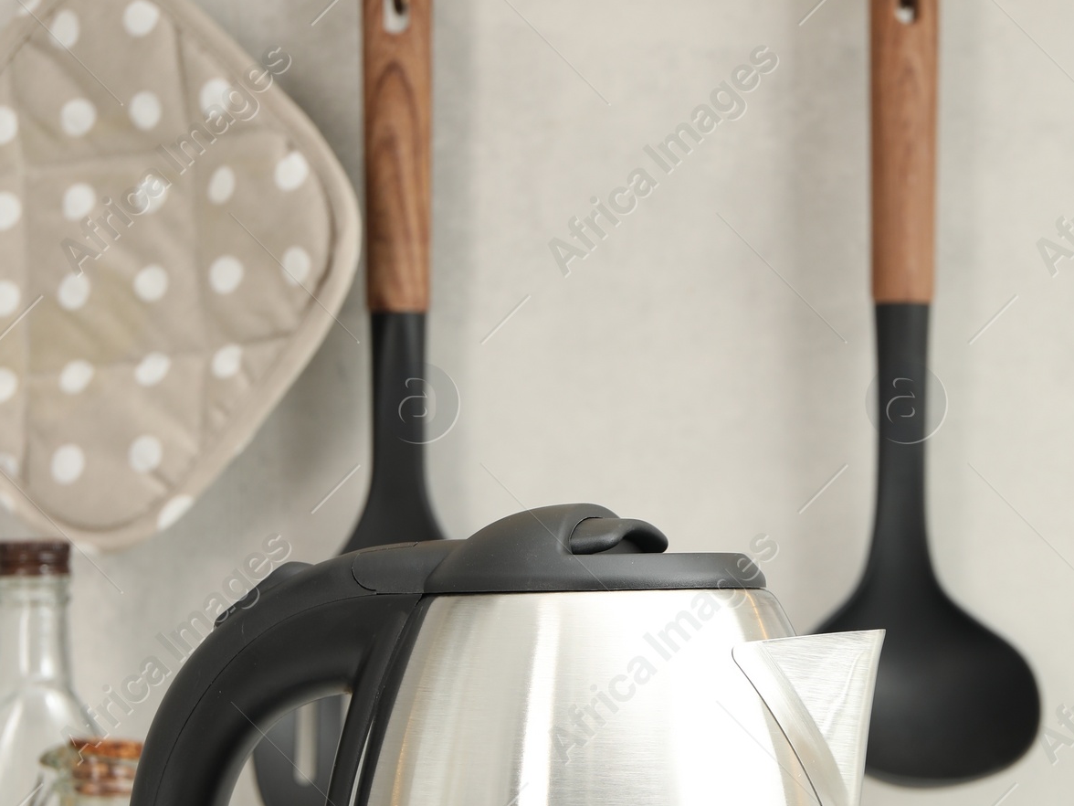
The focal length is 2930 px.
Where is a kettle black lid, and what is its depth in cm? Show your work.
Pixel: (584, 556)
Edges: (447, 556), (763, 573)
Apparent span = sqrt((763 - 447)^2 + (573 - 556)^2) = 316 px
True span ≈ 7.8 cm
Depth = focal length * true span / apparent span = 2930 * 7.8 / 316 = 72.3 cm
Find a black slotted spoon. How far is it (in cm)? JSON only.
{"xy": [391, 336], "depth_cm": 101.9}
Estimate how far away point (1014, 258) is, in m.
1.047
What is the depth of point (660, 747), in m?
0.708
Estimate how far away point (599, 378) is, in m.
1.054
